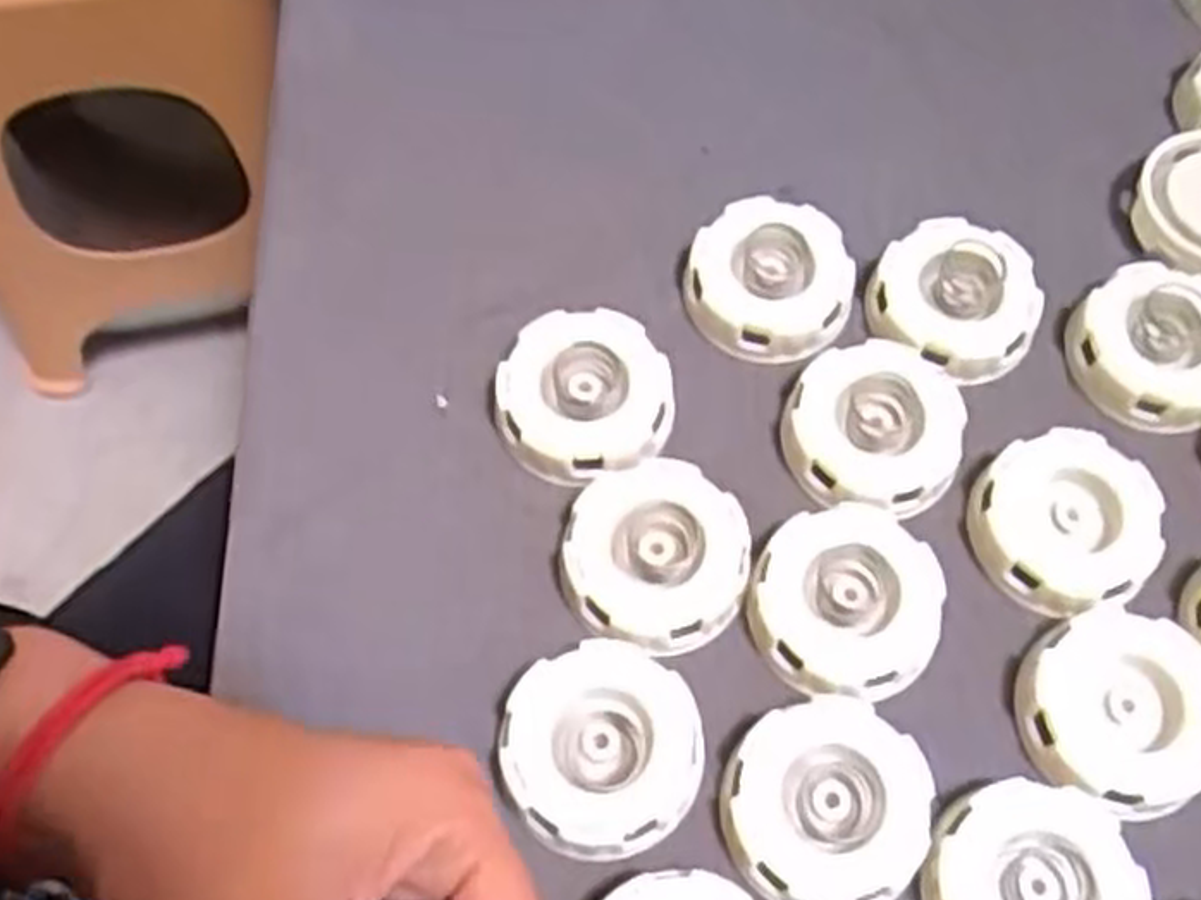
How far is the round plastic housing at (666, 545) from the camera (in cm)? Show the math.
Opposite edges: (656, 457), (657, 656)
True span ≈ 6.6 cm
Apparent span = √((657 - 656)² + (656 - 457)²) = 199 px
Focal length ≈ 1260 px
Distance from the camera = focal length · true span / apparent span = 1260 · 6.6 / 199 = 41.8 cm
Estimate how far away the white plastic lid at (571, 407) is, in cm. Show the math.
Opposite edges: (491, 397), (674, 397)
True span ≈ 6.5 cm
Apparent span = 674 - 491 = 183 px
Distance from the camera = focal length · true span / apparent span = 1260 · 6.5 / 183 = 44.8 cm
